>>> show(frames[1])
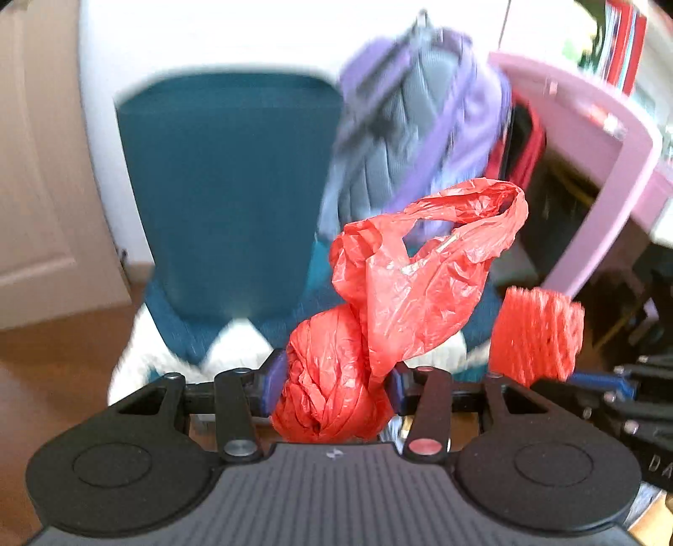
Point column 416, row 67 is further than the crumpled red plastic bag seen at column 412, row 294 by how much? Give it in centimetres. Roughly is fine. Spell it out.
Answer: Twenty-seven centimetres
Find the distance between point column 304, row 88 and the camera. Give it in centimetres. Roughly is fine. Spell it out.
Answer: Thirty-eight centimetres
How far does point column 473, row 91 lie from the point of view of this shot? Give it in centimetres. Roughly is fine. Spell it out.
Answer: Thirty-seven centimetres
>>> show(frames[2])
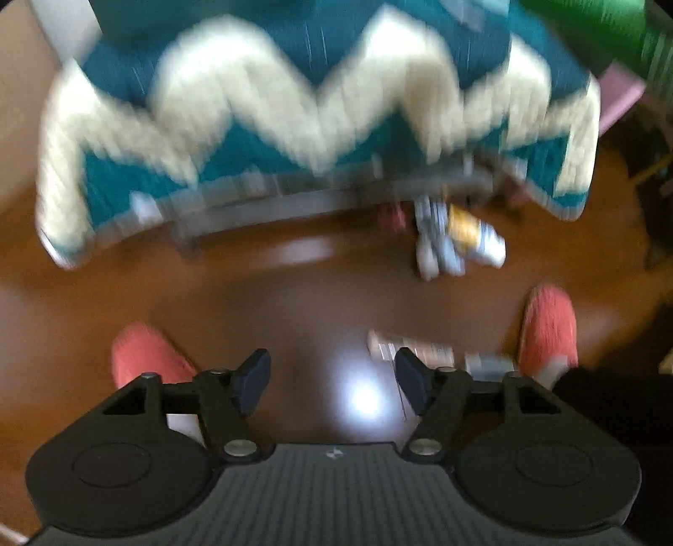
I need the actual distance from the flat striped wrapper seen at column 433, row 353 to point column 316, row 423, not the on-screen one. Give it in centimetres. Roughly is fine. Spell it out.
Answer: Twenty-three centimetres
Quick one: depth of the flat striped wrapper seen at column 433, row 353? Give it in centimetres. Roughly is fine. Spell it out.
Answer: Fifty-two centimetres
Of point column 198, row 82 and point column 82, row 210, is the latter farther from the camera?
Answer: Yes
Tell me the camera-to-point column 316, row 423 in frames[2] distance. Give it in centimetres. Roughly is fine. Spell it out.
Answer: Forty-six centimetres
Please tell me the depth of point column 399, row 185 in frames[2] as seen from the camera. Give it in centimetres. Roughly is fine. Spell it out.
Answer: Forty-seven centimetres
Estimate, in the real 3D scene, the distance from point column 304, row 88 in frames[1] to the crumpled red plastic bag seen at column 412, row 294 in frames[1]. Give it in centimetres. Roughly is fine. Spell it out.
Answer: Thirty-eight centimetres
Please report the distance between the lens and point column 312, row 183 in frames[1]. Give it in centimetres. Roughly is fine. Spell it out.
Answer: Thirty centimetres
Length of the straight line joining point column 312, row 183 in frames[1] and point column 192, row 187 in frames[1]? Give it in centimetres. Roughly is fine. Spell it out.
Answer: Eleven centimetres
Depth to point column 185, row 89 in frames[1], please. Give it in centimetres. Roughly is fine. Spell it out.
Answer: Thirty-four centimetres
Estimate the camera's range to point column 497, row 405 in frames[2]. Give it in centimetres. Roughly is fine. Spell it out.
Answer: Eight centimetres
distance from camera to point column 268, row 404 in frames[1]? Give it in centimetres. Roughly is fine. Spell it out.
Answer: Ten centimetres
